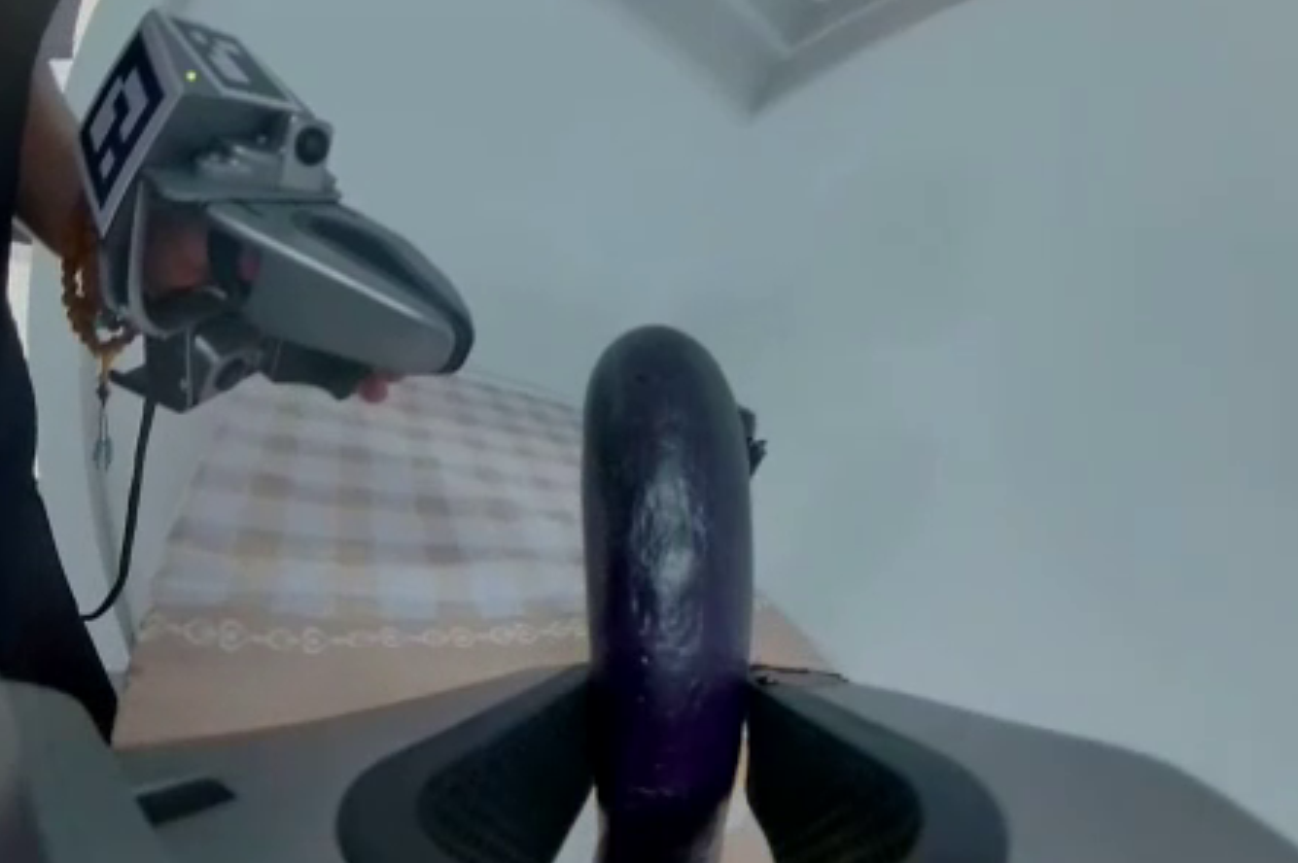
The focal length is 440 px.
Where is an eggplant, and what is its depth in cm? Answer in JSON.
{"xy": [669, 590], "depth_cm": 9.4}
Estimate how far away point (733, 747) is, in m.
0.095
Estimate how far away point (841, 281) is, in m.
0.585
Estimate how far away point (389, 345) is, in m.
0.134
